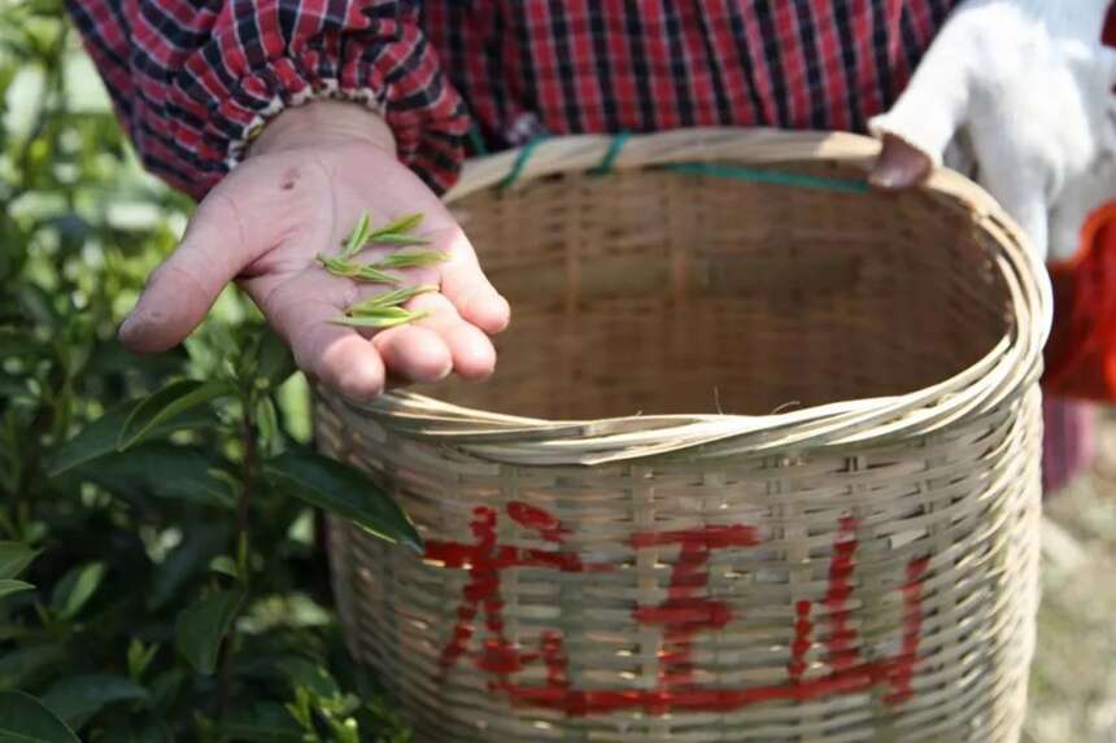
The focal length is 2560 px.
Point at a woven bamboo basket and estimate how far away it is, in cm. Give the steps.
Location: (715, 457)
Opposite edges: (336, 591), (1042, 342)
Span in the image = sqrt((1042 - 336)^2 + (591 - 342)^2) = 749 px
True span ≈ 29.5 cm
Distance from the camera = focal length * true span / span in the image = 2560 * 29.5 / 749 = 100.8 cm
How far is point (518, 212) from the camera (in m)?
1.186
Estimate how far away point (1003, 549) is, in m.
1.011
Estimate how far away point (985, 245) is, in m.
1.085
